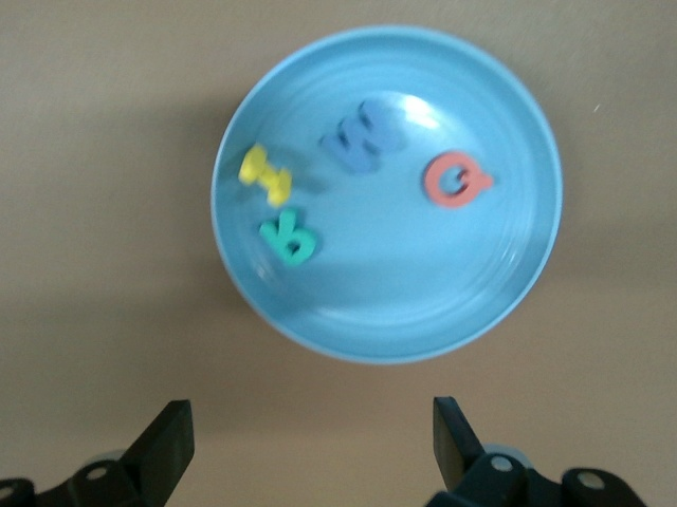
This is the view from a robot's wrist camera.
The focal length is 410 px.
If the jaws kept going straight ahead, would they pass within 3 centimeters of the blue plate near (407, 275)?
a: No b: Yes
a: No
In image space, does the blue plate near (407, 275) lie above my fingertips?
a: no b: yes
b: yes
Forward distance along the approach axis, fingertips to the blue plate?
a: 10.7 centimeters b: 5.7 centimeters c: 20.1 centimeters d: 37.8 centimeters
a: 10.7 centimeters
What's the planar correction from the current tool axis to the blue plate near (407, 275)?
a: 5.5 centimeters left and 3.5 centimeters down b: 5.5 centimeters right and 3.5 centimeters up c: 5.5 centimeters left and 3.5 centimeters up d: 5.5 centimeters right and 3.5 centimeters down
b: 5.5 centimeters right and 3.5 centimeters up
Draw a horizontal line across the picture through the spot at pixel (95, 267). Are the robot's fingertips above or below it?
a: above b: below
b: below
